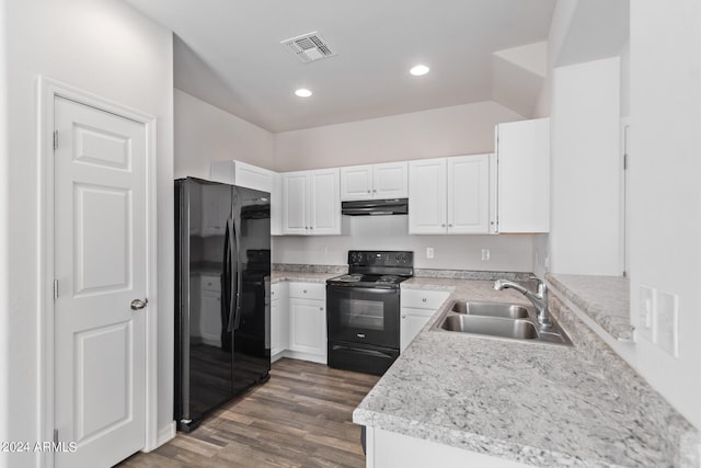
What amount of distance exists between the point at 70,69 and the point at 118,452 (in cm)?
213

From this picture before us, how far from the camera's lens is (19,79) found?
153 cm

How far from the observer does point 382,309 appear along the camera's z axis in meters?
3.26

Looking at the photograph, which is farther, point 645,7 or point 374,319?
point 374,319

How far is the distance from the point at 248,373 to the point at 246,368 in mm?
44

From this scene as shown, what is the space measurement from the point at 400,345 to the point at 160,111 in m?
2.72

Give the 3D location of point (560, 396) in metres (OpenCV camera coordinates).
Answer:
(0.58, 0.45, 0.94)

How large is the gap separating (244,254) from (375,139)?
2.09m

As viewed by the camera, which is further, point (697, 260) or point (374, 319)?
point (374, 319)

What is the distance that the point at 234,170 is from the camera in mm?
3379

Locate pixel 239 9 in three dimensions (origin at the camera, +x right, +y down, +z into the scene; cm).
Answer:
(-67, -136, 204)

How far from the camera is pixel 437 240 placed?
367 centimetres

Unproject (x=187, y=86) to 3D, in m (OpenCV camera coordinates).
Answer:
(-1.47, -1.34, 3.05)

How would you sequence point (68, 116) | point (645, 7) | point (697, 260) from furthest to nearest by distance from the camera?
point (68, 116), point (645, 7), point (697, 260)

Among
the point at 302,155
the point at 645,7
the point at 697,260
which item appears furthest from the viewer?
the point at 302,155

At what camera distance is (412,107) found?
365 centimetres

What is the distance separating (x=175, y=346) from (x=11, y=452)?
36.6 inches

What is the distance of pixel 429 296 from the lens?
3.12m

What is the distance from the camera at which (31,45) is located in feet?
5.18

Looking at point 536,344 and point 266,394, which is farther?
point 266,394

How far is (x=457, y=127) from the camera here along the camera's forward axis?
3609 millimetres

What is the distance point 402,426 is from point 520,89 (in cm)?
290

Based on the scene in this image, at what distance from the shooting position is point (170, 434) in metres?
2.24
